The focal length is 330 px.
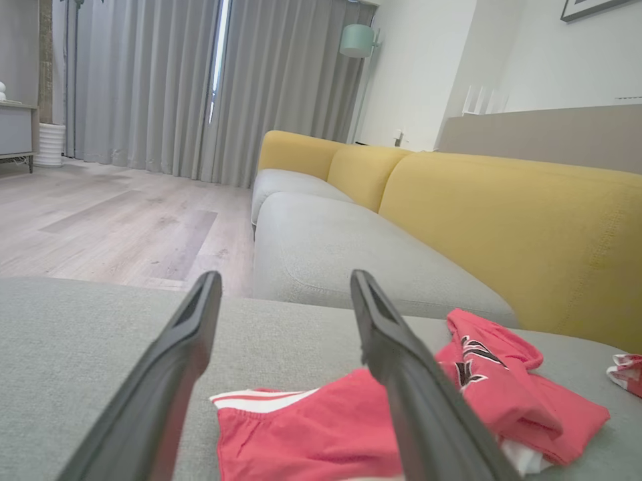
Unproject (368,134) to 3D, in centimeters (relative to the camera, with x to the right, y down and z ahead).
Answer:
(41.7, -95.1, 305.6)

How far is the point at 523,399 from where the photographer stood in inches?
9.37

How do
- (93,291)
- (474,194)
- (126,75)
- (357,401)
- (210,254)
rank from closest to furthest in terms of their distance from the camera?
1. (357,401)
2. (93,291)
3. (474,194)
4. (210,254)
5. (126,75)

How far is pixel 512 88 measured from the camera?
71.18 inches

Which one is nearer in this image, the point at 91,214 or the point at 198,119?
the point at 91,214

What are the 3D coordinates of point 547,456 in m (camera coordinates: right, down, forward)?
(0.173, 0.165, 0.253)

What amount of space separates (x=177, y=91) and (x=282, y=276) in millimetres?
3282

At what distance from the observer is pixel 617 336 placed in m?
0.753

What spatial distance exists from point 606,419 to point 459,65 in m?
1.929

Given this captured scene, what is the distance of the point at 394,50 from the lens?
9.085ft

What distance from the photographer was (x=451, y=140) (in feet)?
6.015

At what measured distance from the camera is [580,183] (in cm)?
78.8

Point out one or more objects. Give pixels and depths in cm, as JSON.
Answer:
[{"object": "garment", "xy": [297, 441], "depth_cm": 20.1}]

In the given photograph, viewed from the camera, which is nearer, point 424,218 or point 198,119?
point 424,218

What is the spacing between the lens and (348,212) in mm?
1368

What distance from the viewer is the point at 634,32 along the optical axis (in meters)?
1.237

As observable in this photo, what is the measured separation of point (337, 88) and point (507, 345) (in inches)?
140.05

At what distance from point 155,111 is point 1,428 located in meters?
3.673
